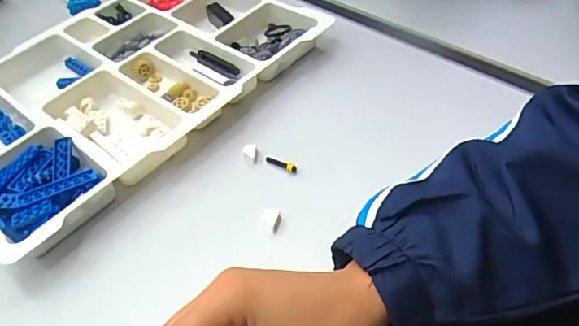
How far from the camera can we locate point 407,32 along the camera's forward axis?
1.784 feet

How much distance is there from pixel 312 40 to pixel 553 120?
0.836 ft

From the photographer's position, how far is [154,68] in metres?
0.520

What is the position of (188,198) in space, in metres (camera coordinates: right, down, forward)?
(-0.085, 0.030, 0.416)

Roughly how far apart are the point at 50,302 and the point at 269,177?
19.3 cm

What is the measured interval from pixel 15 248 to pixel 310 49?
12.80 inches

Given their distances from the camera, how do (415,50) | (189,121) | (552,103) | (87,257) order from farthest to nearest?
1. (415,50)
2. (189,121)
3. (87,257)
4. (552,103)

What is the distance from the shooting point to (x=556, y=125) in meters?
0.328

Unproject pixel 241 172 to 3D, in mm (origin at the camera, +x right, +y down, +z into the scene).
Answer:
(-42, 8, 427)

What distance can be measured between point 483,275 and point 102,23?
19.12 inches

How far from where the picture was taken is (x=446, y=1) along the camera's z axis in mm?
569

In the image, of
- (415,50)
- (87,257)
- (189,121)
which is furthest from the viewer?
(415,50)

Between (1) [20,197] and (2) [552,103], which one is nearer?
(2) [552,103]

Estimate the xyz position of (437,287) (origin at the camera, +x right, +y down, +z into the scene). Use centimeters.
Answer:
(8.4, 7.1, 28.4)

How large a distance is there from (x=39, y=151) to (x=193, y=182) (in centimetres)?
14.1

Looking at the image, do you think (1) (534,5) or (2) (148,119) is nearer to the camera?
(2) (148,119)

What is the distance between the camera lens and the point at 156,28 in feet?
1.890

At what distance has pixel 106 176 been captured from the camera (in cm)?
40.3

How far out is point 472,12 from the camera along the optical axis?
559 mm

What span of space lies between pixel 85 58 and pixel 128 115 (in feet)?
0.362

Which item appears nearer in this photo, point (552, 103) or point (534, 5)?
point (552, 103)

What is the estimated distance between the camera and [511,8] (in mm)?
560

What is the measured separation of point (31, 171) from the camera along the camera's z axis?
42.5cm
